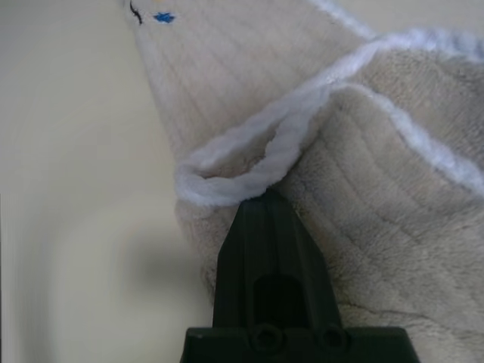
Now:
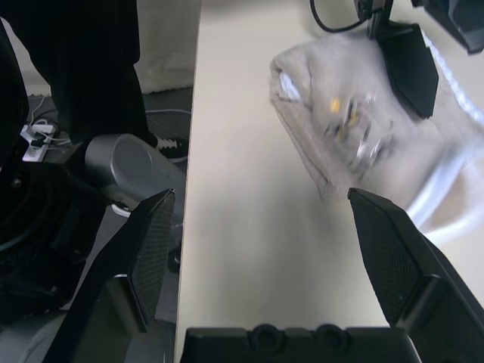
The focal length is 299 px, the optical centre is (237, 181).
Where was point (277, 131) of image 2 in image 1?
[147, 206]
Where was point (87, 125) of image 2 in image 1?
out of view
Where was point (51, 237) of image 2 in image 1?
out of view
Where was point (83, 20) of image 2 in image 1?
out of view
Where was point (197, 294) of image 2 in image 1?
out of view
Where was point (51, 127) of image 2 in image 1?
out of view
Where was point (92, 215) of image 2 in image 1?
out of view
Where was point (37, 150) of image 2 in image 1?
out of view
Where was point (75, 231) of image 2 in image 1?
out of view
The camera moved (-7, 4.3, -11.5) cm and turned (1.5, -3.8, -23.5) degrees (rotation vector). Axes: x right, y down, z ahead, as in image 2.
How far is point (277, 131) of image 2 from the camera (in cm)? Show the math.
Match in image 1: (147, 206)
Lens distortion: small
With the camera's turn undone = (147, 206) rotated by (-1.5, 3.8, 23.5) degrees = (164, 180)
Parallax in x = 164 - 277 = -113 px
Pixels from centre = 164 - 237 = -73 px
Depth = (focal length * move right - pixels from centre * move ahead) / parallax = (299 * (-7) - (-73) * (-11.5)) / (-113) = (-2093 - 839.5) / (-113) = -2932.5 / (-113) = 26.0 cm
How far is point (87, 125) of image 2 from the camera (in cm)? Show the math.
Match in image 1: out of view, so can't triangulate
Depth by eye ~ 73.6 cm
